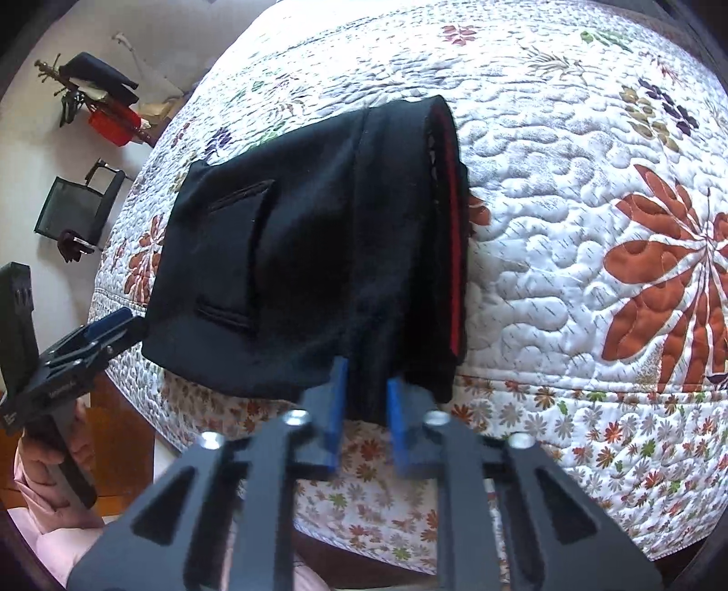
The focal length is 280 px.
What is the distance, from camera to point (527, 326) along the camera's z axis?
5.39 inches

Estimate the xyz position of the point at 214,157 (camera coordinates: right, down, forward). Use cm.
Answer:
(-21.8, -20.2, 31.9)

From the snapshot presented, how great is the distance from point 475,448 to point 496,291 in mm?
106

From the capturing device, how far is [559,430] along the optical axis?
0.374 feet

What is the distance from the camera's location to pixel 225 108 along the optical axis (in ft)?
1.25

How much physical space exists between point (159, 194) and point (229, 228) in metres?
0.37

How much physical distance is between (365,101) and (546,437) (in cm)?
30.8

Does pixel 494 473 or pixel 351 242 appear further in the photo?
pixel 351 242

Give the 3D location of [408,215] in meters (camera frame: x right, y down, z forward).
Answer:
(0.018, -0.035, 0.114)

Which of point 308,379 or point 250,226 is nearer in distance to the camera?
point 308,379

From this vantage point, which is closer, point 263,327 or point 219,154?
point 263,327

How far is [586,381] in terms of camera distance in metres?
0.12

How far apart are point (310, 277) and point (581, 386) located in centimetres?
16.1

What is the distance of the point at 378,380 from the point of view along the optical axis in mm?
114

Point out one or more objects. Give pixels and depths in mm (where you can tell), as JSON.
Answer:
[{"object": "red inner band", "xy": [454, 227]}, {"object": "black chair", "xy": [78, 205]}, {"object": "pants", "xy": [291, 255], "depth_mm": 141}]

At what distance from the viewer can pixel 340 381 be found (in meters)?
0.10

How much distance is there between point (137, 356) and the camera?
0.28m

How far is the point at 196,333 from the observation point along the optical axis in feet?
0.61
